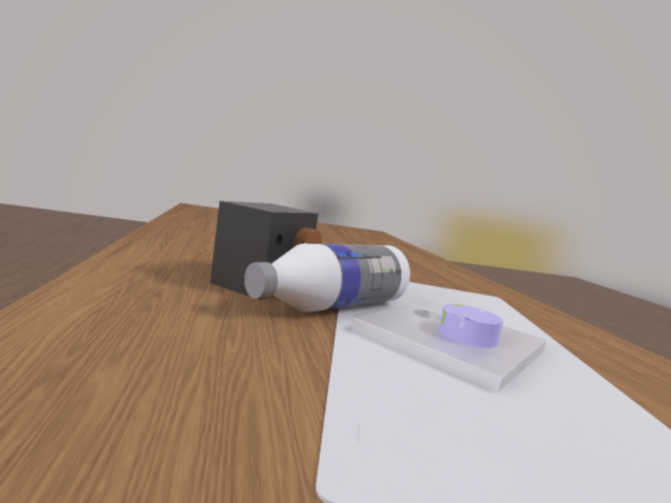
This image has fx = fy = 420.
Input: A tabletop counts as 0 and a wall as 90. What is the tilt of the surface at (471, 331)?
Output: 90 degrees.
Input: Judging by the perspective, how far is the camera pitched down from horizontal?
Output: 9 degrees.
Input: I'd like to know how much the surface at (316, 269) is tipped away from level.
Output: 62 degrees.
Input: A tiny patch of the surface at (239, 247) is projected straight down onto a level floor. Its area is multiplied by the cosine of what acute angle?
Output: 90 degrees.
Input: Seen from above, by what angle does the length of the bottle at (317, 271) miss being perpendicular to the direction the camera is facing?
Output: 44 degrees.
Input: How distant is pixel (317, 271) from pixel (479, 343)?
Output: 0.146 meters.
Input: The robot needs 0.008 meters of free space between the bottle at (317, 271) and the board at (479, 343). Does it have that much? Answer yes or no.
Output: Yes.
